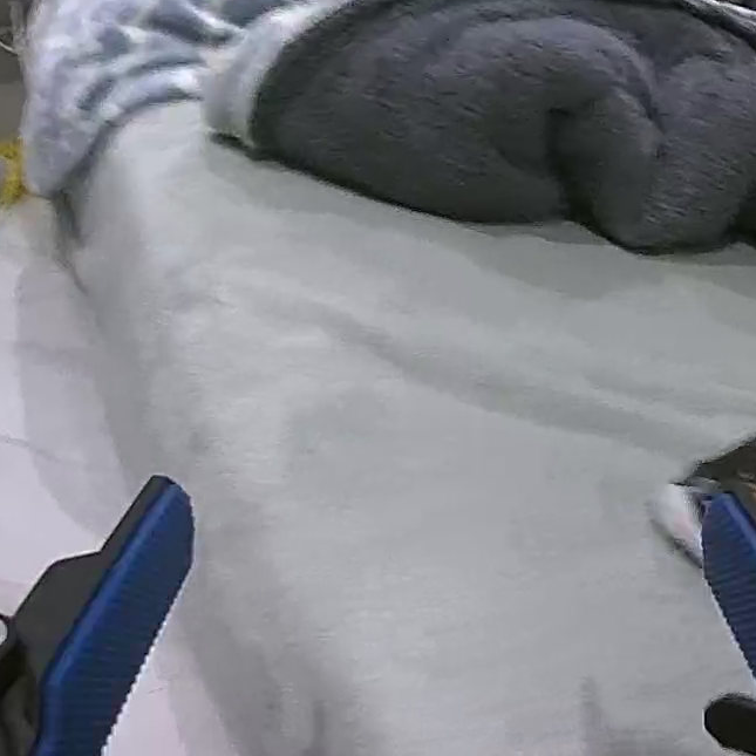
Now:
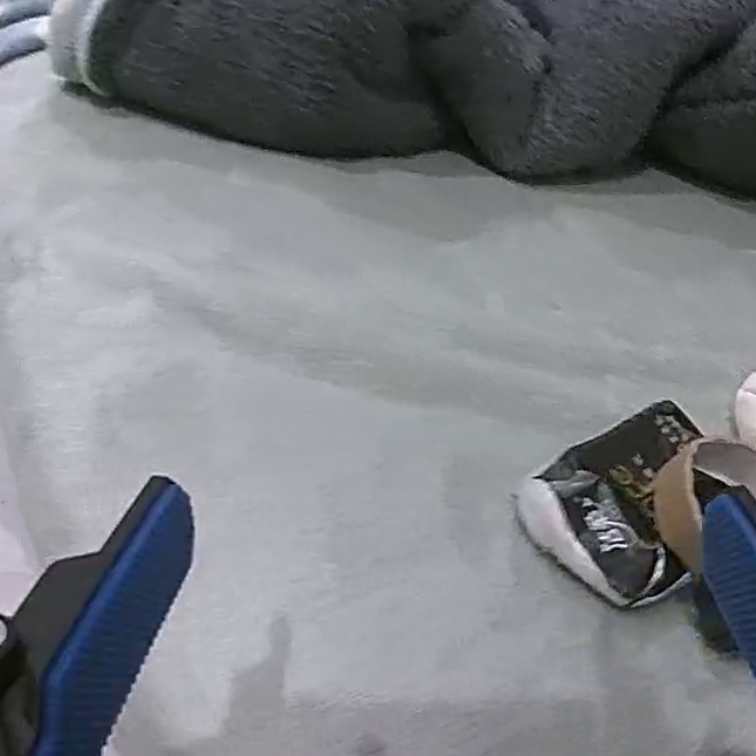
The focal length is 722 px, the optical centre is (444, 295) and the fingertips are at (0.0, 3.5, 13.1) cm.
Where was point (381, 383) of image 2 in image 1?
[537, 414]
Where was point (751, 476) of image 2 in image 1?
out of view
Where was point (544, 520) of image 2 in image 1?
[677, 519]
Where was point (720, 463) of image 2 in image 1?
out of view
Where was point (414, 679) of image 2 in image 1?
[565, 658]
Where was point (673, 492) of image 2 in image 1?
out of view
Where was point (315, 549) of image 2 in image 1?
[498, 546]
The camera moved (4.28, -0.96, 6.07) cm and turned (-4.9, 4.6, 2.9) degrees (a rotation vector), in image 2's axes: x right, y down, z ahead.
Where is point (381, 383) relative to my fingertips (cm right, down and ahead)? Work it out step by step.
In image 1: (537, 414)
Lens distortion: small
Without the rotation = (537, 414) rotated by (4.9, -4.6, -2.9) degrees = (482, 347)
Disparity in x = 482 - 381 = 101 px
Pixels from centre = 482 - 444 = 38 px
Depth = (focal length · move right - pixels from centre · move ahead) / disparity = (722 · 4.28 - 38 · 6.07) / 101 = (3090.16 - 230.66) / 101 = 2859.5 / 101 = 28.3 cm
Right of the camera = (x - centre x) · depth / focal length = (381 - 444) · 28.3 / 722 = -2.5 cm
Down from the camera = (y - centre y) · depth / focal length = (383 - 295) · 28.3 / 722 = 3.4 cm
Offset = (right, down, depth) - fingertips = (-2.5, 3.4, 28.3) - (0.0, 3.5, 13.1) = (-2.5, -0.1, 15.2) cm
Between the fingers? no
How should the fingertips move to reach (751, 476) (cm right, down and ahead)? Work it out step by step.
In image 1: out of view, so can't triangulate
Estimated depth ≈ 21.9 cm
Right of the camera ≈ 10.2 cm
Down from the camera ≈ 6.0 cm
Offset = (right, down, depth) - fingertips = (10.2, 6.0, 21.9) - (0.0, 3.5, 13.1) = (10.2, 2.5, 8.8) cm
Between the fingers? no
